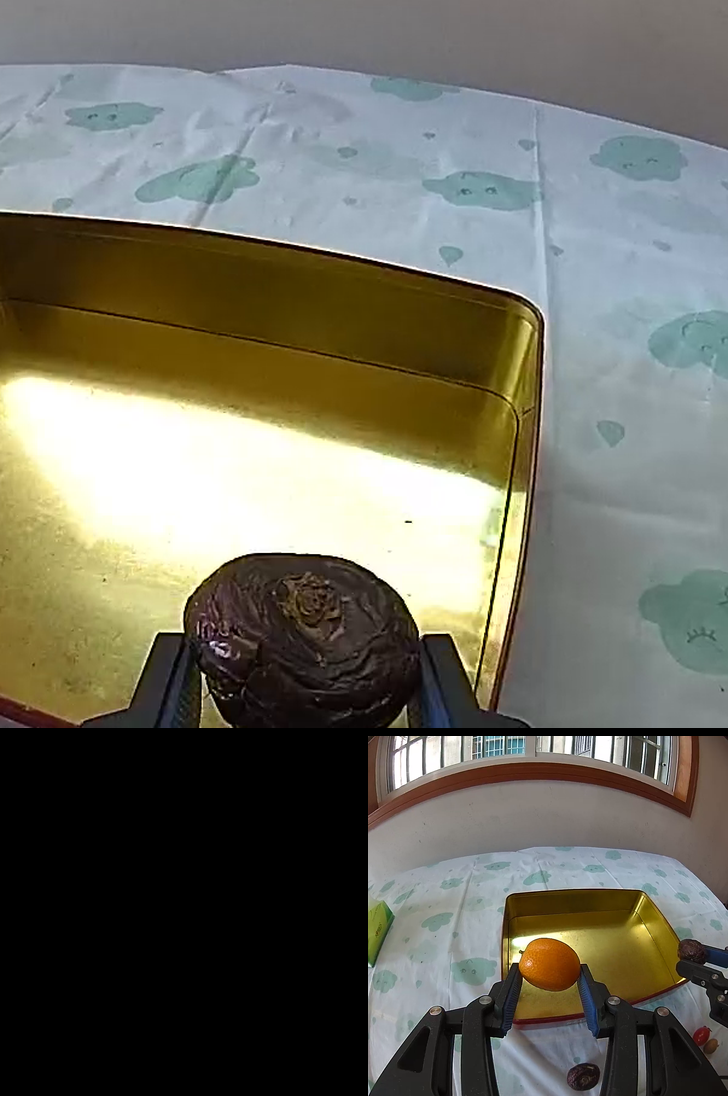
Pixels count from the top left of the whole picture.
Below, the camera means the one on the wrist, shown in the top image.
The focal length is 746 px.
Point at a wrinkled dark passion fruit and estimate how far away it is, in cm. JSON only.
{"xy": [303, 656], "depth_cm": 10.7}
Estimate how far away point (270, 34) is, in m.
0.563
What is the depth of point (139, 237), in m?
0.264
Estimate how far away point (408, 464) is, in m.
0.257
